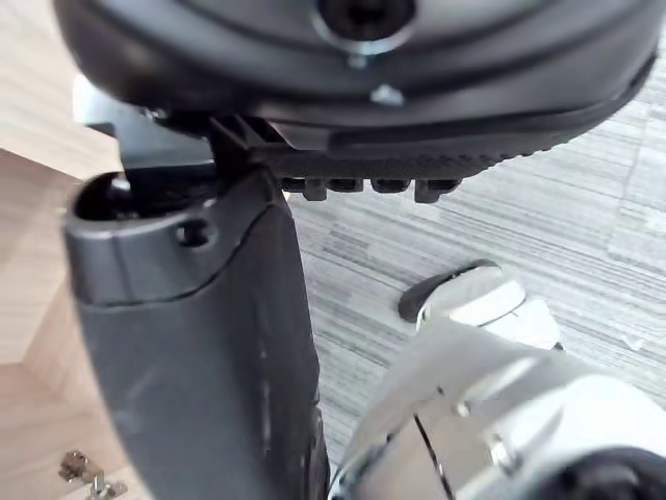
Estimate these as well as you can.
How far away from the viewer does pixel <322, 444> sit?
(A) 5 cm (B) 9 cm
(B) 9 cm
Depth reading at pixel <262, 84>?
(A) 7 cm (B) 17 cm (C) 4 cm (D) 11 cm
(C) 4 cm
Along the viewing direction, how far away is pixel <598, 468>?
(A) 11 cm (B) 40 cm (C) 6 cm (D) 21 cm
(A) 11 cm
From where the camera sits, does pixel <607, 265> lie nearer than pixel <643, 424>?
(A) No (B) Yes
(A) No
